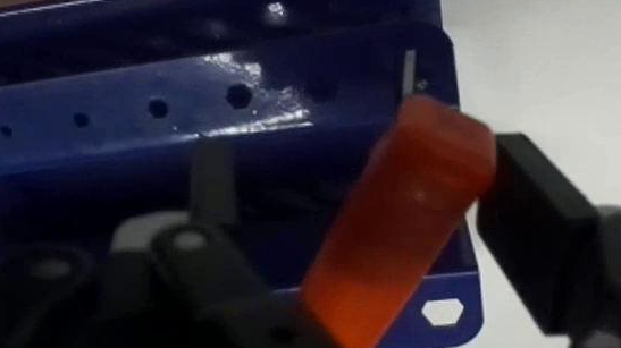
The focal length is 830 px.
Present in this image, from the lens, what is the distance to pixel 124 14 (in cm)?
26.6

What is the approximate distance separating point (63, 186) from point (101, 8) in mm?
67

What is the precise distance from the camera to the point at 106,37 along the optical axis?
0.881ft

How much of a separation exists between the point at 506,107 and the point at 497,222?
0.515ft

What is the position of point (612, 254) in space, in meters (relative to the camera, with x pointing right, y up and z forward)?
(0.040, -0.011, 0.115)

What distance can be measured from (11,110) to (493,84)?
16.4cm

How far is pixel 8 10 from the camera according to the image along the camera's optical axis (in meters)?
0.267

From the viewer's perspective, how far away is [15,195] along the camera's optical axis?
0.961 ft

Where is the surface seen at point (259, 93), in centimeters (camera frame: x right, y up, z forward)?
(-1.5, 2.3, 23.4)

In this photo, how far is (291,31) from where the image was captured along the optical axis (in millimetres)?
264

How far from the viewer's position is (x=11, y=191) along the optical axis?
0.292 meters

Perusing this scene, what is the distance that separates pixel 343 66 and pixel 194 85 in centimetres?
4.2

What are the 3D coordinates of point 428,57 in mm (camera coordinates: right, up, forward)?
(32, 32, 231)

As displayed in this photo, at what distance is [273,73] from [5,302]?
0.140 meters

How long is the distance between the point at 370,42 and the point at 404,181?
0.088 meters

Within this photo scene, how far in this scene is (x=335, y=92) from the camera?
0.234 m

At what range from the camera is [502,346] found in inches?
13.23

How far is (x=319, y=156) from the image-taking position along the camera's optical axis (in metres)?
0.273
